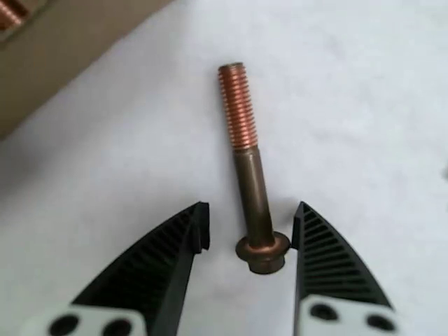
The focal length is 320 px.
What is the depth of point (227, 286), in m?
0.143
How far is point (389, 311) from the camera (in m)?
0.073
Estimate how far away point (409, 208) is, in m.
0.128
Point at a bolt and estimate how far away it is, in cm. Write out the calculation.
Position in the image: (246, 161)
Edges: (244, 66), (265, 274)
Size in pixels = √((265 − 244)² + (274 − 66)²) = 209 px
Physical size ≈ 7.9 cm
Distance = focal length × physical size / size in pixels = 320 × 7.9 / 209 = 12.1 cm
